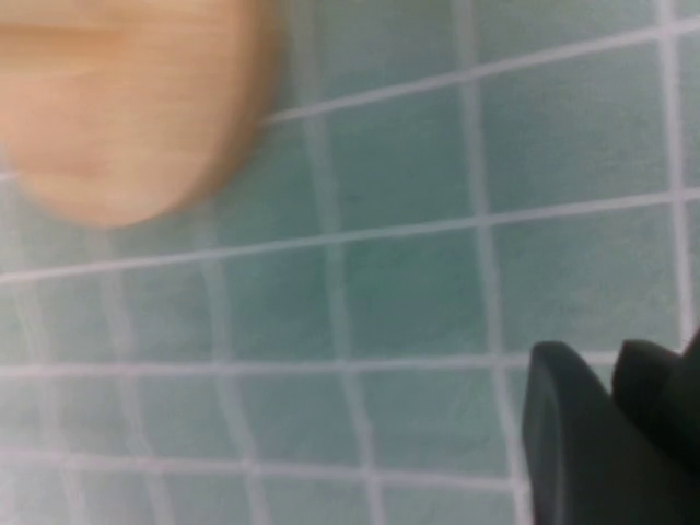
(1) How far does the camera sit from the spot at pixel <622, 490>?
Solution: 7.0cm
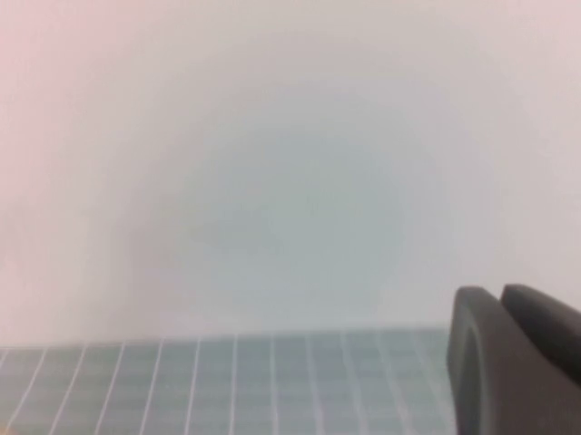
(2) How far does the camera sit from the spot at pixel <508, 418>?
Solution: 6.7cm
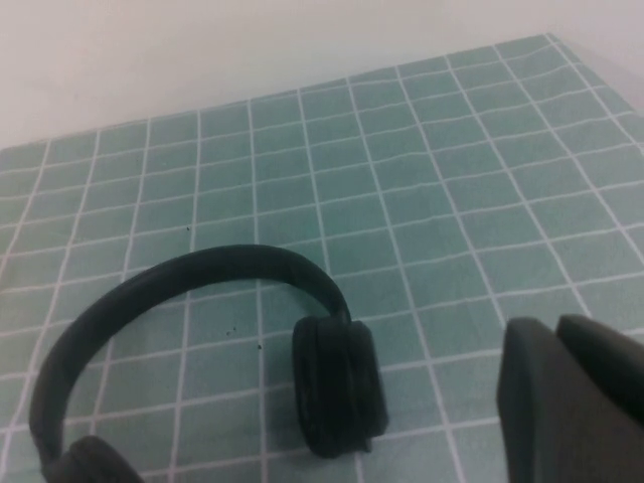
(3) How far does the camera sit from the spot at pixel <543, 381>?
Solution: 8.8cm
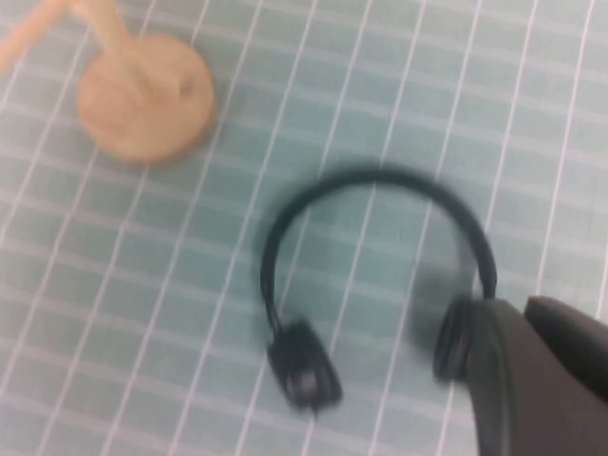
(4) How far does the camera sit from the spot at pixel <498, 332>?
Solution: 9.7cm
